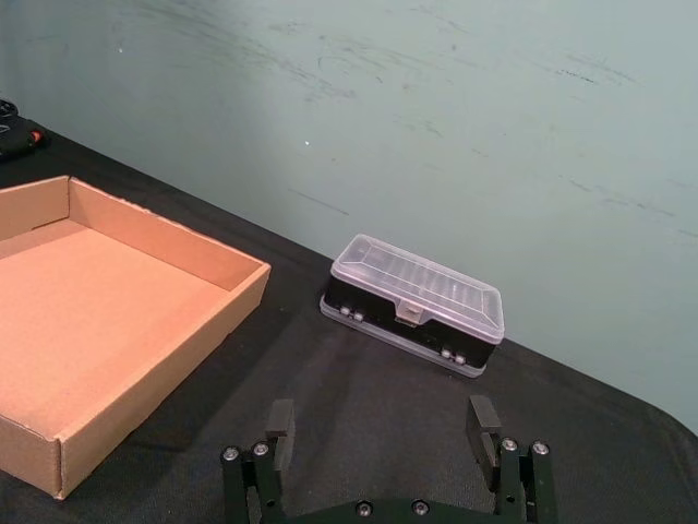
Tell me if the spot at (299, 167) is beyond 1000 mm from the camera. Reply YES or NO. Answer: NO
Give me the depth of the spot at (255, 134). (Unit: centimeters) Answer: 75.4 cm or so.
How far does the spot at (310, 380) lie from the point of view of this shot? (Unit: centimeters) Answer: 31.1 cm, roughly.
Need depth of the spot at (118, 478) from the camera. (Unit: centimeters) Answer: That's 21.0 cm.
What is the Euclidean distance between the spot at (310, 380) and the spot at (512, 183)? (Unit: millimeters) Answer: Best guess: 474 mm.
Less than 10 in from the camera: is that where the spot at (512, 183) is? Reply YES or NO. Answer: NO
